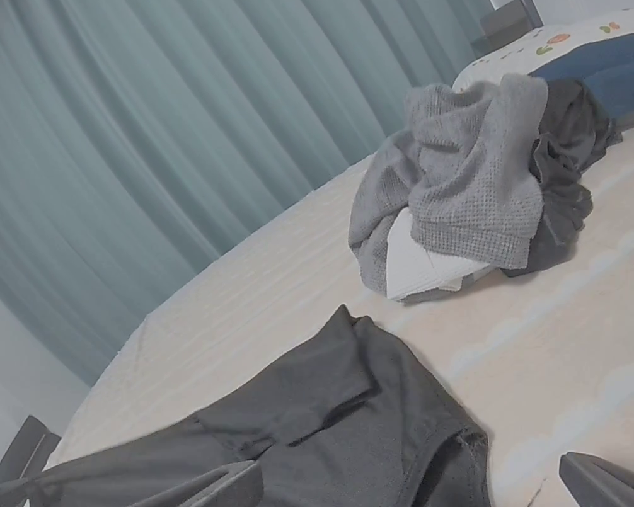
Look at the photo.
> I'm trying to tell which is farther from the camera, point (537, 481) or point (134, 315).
point (134, 315)
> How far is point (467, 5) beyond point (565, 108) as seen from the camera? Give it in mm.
roughly 944 mm
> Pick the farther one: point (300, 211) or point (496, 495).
point (300, 211)
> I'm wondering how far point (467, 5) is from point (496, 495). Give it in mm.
roughly 1725 mm
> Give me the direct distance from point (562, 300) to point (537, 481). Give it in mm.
roughly 114 mm
